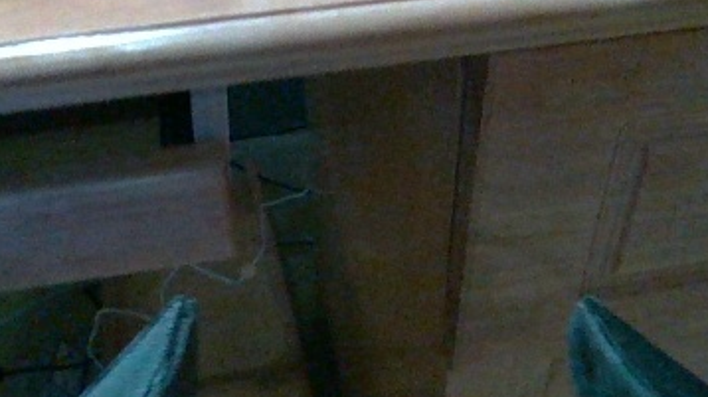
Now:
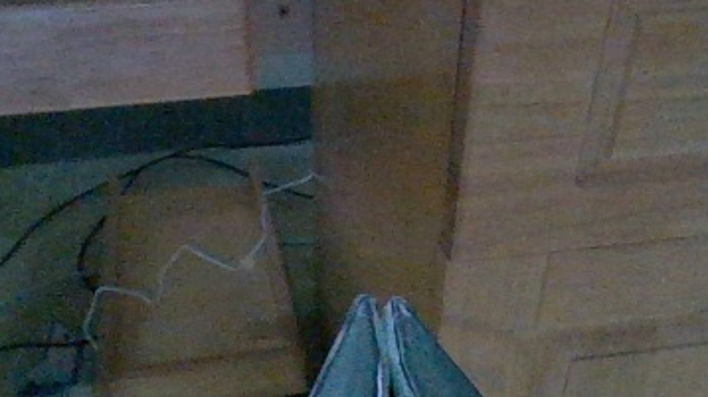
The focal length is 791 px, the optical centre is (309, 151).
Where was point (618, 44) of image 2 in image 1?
[623, 173]
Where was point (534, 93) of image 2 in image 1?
[536, 224]
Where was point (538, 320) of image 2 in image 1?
out of view
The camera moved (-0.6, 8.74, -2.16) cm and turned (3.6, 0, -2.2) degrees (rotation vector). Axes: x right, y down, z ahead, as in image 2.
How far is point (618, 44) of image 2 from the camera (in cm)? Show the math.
Same point in image 1: (623, 173)
Lens distortion: small
Corrected for the turn = (623, 173) rotated by (-3.6, 0, 2.2) degrees = (622, 235)
Parallax in y = 235 - 44 = 191 px
Pixels from centre = 235 - 151 = 84 px
Depth = (focal length * move down - pixels from centre * move ahead) / parallax = (791 * 8.74 - 84 * (-2.16)) / 191 = (6913.34 - (-181.44)) / 191 = 7094.78 / 191 = 37.1 cm
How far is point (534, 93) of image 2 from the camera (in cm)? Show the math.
Same point in image 1: (536, 224)
Lens distortion: small
Corrected for the turn = (536, 224) rotated by (-3.6, 0, 2.2) degrees = (534, 283)
Parallax in y = 283 - 93 = 190 px
Pixels from centre = 283 - 151 = 132 px
Depth = (focal length * move down - pixels from centre * move ahead) / parallax = (791 * 8.74 - 132 * (-2.16)) / 190 = (6913.34 - (-285.12)) / 190 = 7198.46 / 190 = 37.9 cm
